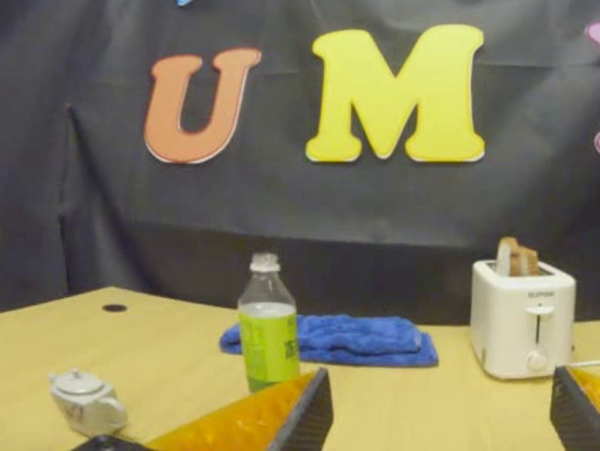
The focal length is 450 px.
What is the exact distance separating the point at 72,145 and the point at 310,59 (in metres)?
0.821

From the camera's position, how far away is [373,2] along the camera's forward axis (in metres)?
0.853

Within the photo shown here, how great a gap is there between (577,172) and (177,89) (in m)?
0.974

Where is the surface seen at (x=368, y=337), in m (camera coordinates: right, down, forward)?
(0.097, 0.198, 0.658)

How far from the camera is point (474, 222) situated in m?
0.729

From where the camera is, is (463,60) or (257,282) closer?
(257,282)

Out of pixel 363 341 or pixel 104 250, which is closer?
pixel 363 341

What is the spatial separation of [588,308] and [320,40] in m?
0.845

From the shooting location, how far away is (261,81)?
3.165 feet

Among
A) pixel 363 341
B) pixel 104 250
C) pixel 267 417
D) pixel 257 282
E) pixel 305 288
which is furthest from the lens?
pixel 104 250

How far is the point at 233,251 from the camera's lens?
0.963 metres

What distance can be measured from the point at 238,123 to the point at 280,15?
1.051 ft

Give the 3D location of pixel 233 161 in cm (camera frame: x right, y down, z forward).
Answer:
(-15.5, -15.7, 97.4)

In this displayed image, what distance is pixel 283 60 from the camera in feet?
3.100

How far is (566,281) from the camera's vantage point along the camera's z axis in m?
0.467

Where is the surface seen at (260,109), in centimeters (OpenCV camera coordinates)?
(-9.9, -28.8, 95.7)

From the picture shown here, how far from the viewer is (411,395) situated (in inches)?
20.01

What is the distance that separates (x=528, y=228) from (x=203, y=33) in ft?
3.219

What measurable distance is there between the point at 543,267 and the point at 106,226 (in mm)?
1120

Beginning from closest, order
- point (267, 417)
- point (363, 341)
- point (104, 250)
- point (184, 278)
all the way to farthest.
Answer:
point (267, 417) < point (363, 341) < point (184, 278) < point (104, 250)

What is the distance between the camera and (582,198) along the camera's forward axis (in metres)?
0.632

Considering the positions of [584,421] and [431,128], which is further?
[431,128]

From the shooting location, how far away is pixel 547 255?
0.672 meters
